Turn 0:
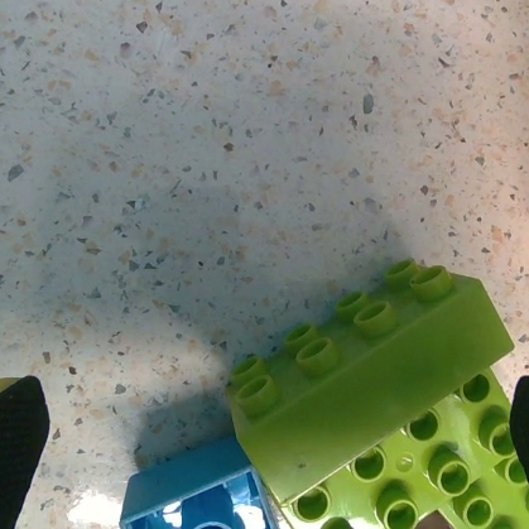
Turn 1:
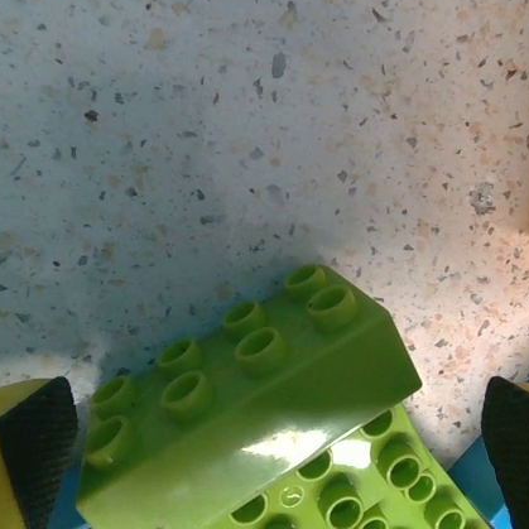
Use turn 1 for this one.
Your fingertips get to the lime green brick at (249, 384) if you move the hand 0.2 inches to the left, 0.3 inches up and 0.1 inches back.
